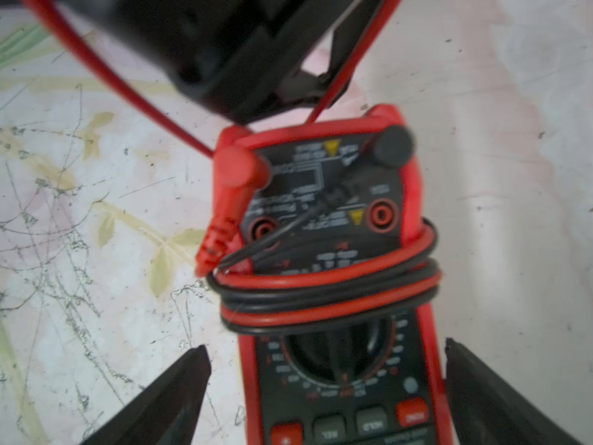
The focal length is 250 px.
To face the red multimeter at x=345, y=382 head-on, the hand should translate 0.9 cm to the right and 0.4 cm down.
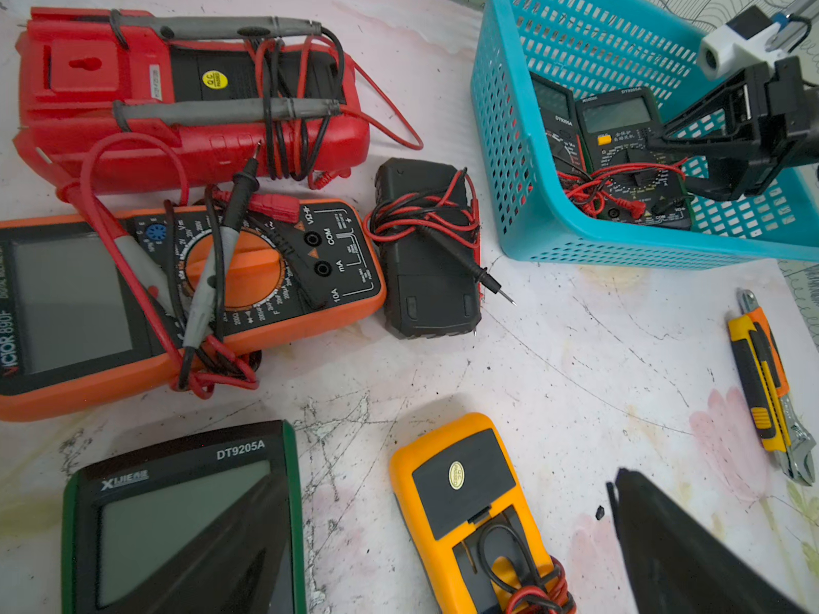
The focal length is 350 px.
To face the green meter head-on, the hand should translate 11.9 cm to the left and 6.1 cm down.
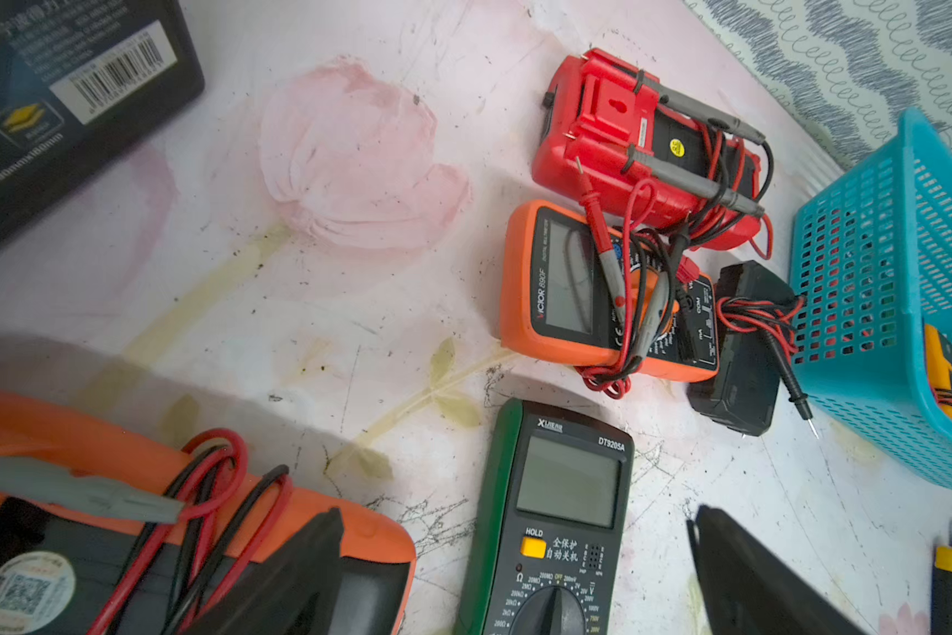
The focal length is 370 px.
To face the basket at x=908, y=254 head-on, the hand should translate 27.5 cm to the right and 0.9 cm up.
